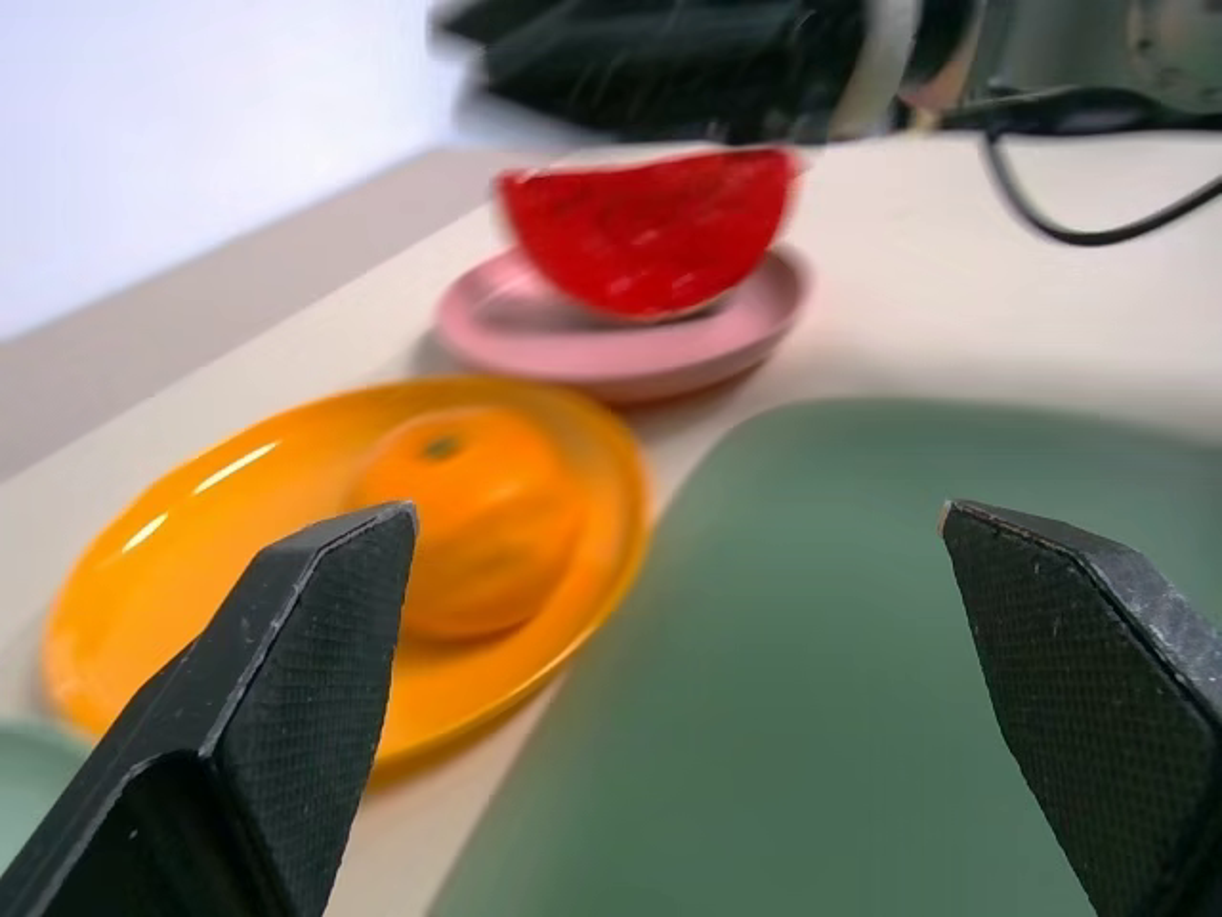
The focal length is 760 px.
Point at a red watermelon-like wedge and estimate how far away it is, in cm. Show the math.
Location: (652, 239)
Endpoints: (526, 252), (779, 227)
Apparent span = sqrt((779 - 526)^2 + (252 - 227)^2) = 254 px
Actual span ≈ 12.7 cm
Distance from the camera = focal length * actual span / apparent span = 760 * 12.7 / 254 = 38.0 cm
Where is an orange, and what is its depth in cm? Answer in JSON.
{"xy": [489, 486], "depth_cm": 23.2}
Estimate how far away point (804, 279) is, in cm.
38.2
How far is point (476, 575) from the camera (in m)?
0.229
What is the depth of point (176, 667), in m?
0.065
